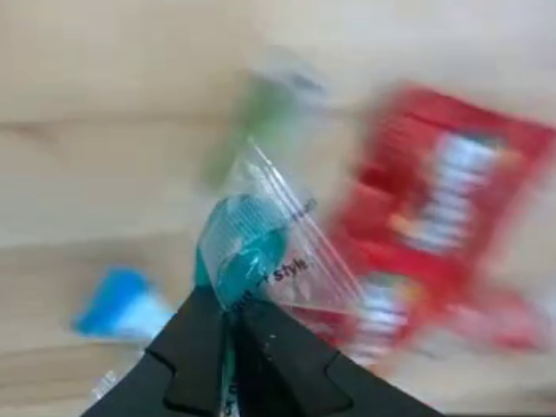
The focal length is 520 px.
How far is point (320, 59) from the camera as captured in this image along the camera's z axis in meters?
0.184

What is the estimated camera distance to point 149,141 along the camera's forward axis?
181mm

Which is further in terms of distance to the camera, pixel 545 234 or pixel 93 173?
pixel 545 234

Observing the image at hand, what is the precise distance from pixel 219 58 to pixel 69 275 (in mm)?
98

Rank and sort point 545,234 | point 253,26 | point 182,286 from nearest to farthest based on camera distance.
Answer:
point 253,26 < point 182,286 < point 545,234

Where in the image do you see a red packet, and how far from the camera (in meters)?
(451, 197), 0.200 meters

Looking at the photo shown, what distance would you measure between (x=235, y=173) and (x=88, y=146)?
5.3 cm

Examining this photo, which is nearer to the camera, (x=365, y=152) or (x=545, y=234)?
(x=365, y=152)

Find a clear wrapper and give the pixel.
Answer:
(242,250)

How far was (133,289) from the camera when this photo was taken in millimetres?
195

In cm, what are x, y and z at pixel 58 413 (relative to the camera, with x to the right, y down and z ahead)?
(-9.2, 8.6, 20.4)

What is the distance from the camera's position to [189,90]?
0.587ft

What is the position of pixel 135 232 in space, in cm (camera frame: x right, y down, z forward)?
(-5.4, 0.9, 18.9)

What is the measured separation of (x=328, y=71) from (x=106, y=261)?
0.346 feet

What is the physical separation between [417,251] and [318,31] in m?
0.087

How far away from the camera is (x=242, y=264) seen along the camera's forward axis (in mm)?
103

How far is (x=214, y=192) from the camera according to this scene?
19.0 centimetres

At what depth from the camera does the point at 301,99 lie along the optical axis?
0.186m

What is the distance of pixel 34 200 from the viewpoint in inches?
7.04
